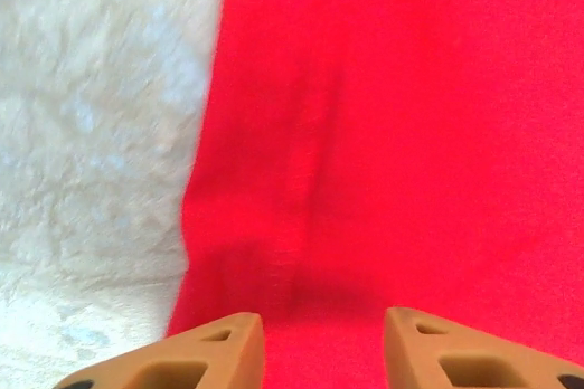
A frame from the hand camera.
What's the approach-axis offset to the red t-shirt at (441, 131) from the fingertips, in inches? 1.7 inches
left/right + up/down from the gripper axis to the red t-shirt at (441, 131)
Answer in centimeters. Right: 3.3 centimeters; up: 2.9 centimeters
